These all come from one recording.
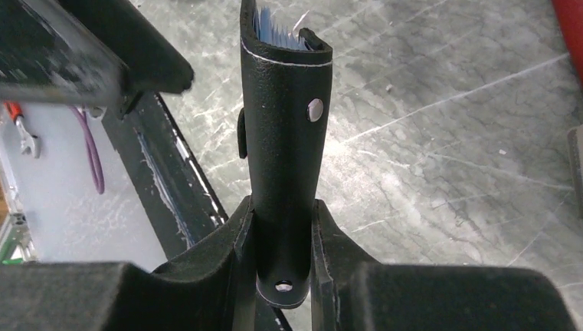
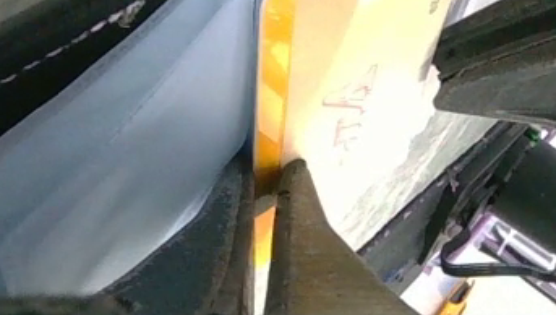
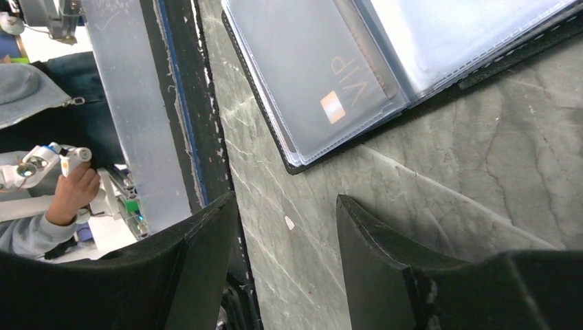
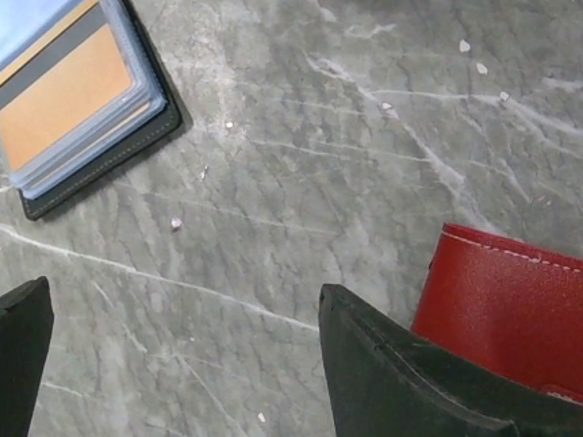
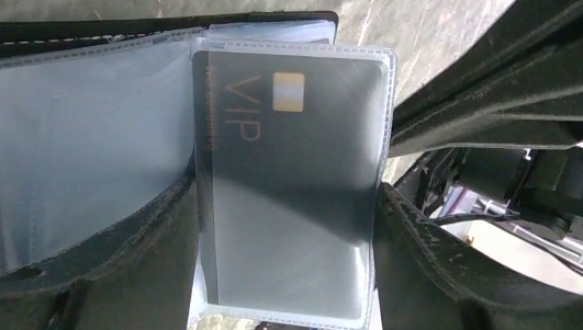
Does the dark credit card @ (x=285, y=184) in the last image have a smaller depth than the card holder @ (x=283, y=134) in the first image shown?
no

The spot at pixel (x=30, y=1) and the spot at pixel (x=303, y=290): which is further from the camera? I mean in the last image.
the spot at pixel (x=303, y=290)

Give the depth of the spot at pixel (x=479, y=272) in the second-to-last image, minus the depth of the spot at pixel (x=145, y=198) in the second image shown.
103 millimeters

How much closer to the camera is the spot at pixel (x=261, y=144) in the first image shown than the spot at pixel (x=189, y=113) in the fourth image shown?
175 millimeters

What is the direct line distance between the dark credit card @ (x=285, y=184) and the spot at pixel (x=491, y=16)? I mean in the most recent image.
364 millimeters

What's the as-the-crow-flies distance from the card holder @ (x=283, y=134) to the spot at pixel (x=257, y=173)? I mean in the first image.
18 millimeters

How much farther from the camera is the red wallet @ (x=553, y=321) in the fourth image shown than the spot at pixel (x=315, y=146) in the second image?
58 millimeters

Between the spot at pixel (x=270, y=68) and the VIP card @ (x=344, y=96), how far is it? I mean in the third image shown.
43 millimeters

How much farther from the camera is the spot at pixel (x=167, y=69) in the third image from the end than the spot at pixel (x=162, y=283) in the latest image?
184 millimeters

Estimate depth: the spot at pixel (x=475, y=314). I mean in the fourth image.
217 millimeters

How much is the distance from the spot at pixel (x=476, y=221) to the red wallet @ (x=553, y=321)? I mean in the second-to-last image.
49 millimeters

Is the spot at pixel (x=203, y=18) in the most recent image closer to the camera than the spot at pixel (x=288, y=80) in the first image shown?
no

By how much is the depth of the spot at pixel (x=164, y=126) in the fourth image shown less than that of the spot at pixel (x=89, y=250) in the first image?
301 millimeters

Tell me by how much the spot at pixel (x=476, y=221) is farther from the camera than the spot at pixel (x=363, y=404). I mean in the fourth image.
130 millimeters

